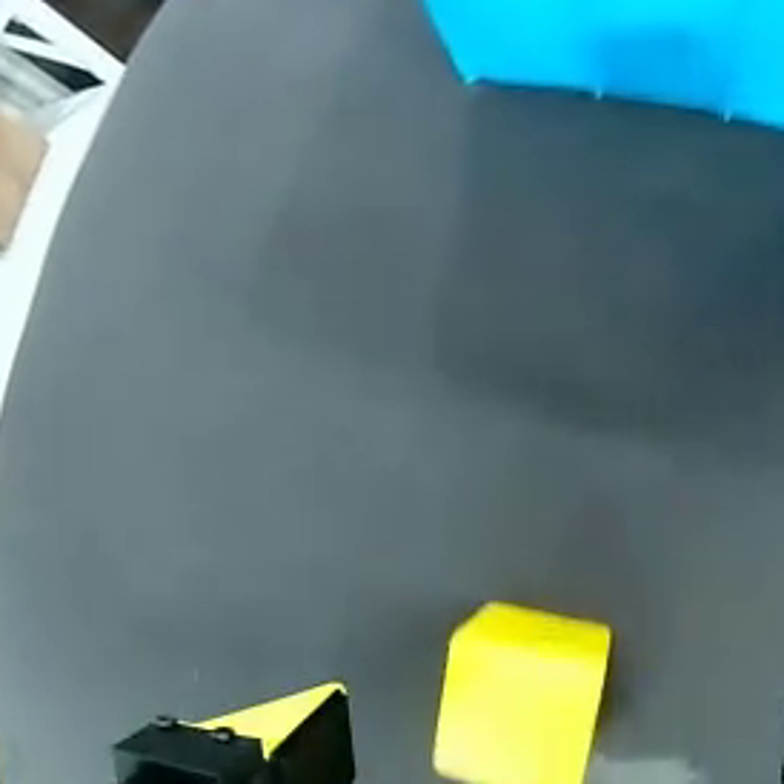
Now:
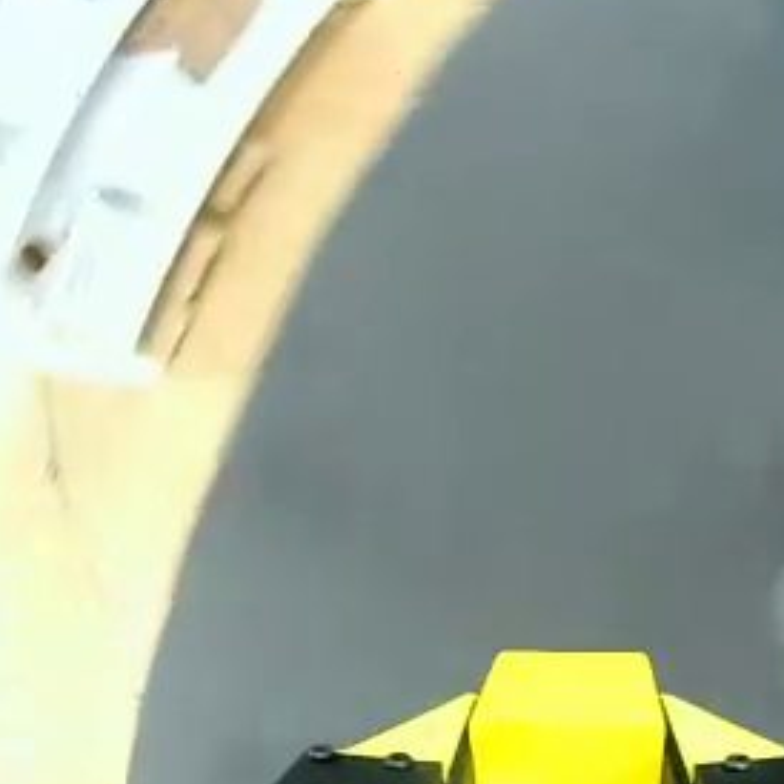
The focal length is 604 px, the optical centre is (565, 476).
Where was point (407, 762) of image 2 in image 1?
on the gripper
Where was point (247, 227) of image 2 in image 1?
hidden
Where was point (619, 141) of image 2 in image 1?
[195, 258]
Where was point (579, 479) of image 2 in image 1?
[234, 666]
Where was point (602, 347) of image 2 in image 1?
[212, 513]
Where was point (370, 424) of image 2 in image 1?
[70, 638]
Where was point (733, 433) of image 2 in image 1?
[364, 579]
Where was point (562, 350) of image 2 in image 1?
[181, 526]
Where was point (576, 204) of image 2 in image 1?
[164, 350]
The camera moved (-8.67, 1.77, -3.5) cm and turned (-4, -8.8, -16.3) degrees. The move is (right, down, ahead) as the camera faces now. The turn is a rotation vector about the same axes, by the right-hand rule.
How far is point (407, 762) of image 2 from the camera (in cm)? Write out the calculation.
In image 1: it moves with the camera, so can't triangulate
Depth ≈ 8.1 cm
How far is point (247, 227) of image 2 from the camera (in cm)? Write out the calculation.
In image 1: hidden, so can't triangulate
Depth ≈ 114.8 cm
